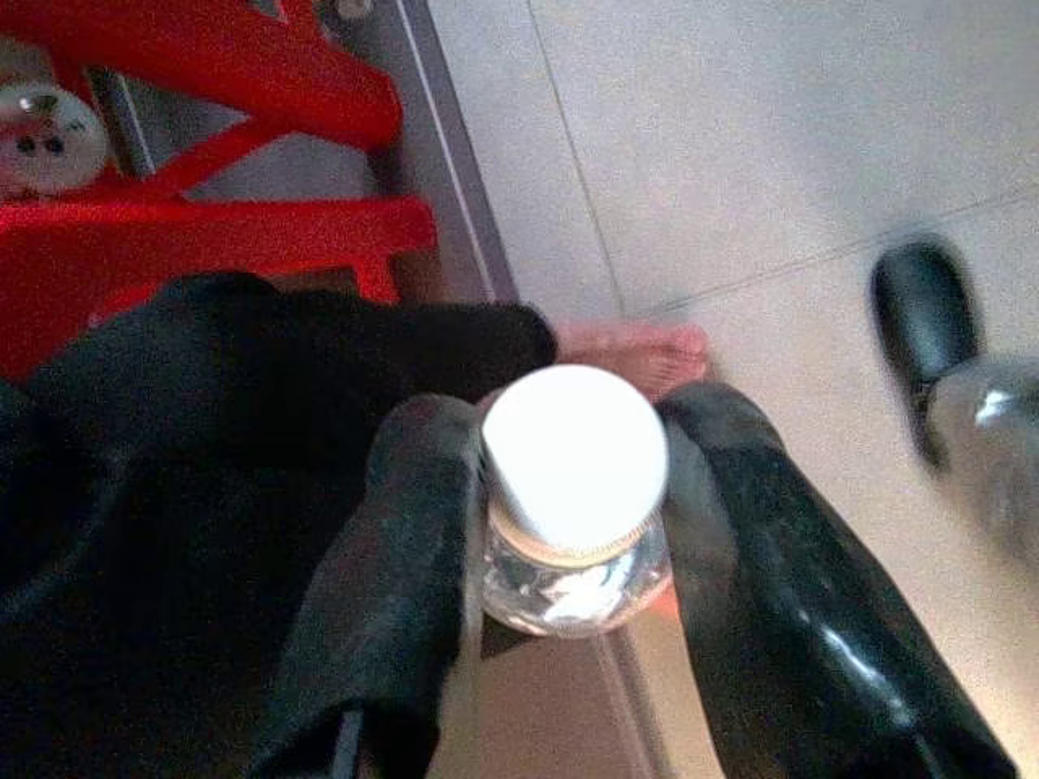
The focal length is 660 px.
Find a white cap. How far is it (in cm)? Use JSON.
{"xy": [575, 445], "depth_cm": 8.9}
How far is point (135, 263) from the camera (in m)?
0.42
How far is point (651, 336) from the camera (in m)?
0.60
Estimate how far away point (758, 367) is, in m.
0.62
